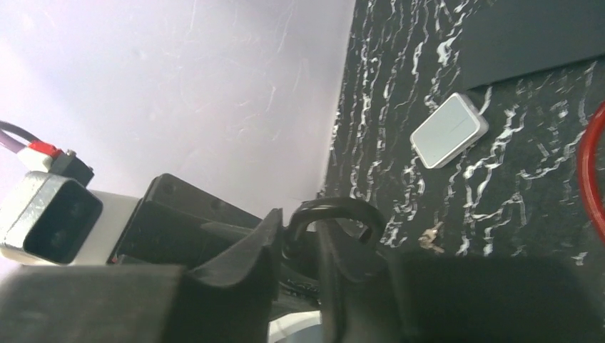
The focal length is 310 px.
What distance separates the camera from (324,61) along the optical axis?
748 mm

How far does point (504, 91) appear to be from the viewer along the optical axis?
1.336 ft

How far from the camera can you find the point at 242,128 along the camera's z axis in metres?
0.706

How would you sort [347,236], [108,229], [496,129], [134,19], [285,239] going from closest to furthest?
1. [347,236]
2. [285,239]
3. [108,229]
4. [496,129]
5. [134,19]

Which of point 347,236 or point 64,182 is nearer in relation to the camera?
point 347,236

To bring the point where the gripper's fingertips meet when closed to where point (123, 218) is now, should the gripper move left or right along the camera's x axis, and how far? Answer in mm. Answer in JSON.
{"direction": "left", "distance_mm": 109}

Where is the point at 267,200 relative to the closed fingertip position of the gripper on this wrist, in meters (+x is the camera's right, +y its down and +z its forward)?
(-0.085, 0.049, 0.650)

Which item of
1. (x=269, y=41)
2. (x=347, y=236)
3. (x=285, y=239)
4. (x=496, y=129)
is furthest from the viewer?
(x=269, y=41)

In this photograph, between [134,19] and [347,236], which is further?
[134,19]

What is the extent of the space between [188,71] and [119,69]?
121 mm

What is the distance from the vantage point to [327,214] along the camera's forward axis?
0.436 feet

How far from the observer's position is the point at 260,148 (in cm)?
74.3

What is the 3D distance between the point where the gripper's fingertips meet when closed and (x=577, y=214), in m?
0.371

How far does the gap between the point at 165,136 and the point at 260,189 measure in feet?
0.838

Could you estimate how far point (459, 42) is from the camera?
0.461 m

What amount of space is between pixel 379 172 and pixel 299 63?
0.318 metres

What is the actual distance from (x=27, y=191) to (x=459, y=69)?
51.3 centimetres

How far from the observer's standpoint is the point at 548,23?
345mm

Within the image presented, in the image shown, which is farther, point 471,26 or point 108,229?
point 471,26

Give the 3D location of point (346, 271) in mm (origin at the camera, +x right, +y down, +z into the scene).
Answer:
(10, 23, 73)

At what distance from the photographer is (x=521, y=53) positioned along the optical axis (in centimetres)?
36.8

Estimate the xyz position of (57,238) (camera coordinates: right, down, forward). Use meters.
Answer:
(-0.133, 0.034, 0.166)

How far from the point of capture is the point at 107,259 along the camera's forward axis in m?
0.187

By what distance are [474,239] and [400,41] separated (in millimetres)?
363

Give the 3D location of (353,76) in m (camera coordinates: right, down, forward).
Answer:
(0.110, -0.215, 0.675)

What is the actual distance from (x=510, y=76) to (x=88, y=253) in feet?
1.526

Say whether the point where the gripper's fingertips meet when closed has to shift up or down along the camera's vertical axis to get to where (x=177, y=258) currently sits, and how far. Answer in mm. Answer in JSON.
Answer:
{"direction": "down", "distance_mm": 37}
